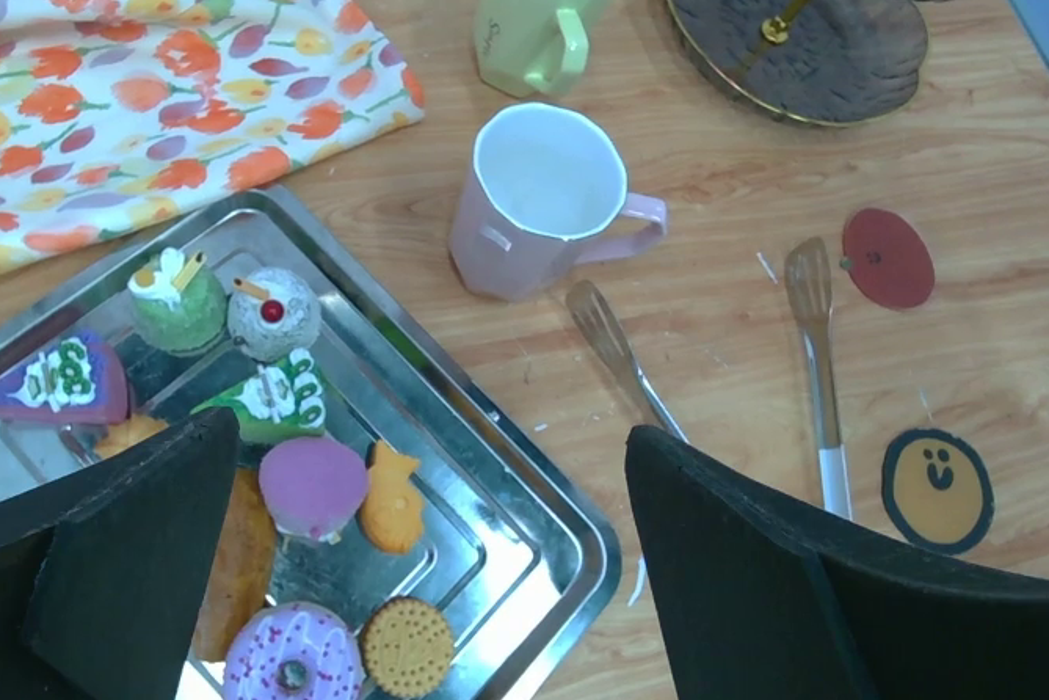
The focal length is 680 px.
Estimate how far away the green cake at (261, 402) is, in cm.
39.0
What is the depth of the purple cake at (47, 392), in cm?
35.4
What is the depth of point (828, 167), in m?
0.538
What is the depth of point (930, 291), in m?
0.513
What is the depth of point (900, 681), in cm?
6.3
